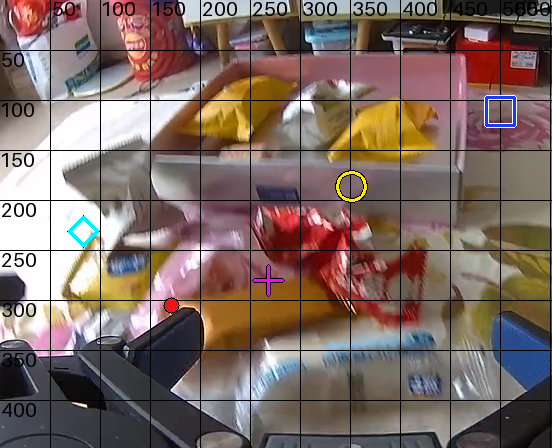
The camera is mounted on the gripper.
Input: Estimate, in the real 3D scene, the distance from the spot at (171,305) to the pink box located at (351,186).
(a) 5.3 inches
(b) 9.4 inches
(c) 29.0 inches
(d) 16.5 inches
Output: a
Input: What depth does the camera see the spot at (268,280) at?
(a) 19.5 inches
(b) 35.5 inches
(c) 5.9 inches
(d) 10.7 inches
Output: d
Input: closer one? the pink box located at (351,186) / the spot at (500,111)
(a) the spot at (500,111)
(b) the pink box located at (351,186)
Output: b
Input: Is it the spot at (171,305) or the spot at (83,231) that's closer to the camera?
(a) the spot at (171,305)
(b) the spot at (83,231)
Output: a
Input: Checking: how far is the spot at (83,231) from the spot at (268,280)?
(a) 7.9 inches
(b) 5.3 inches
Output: a
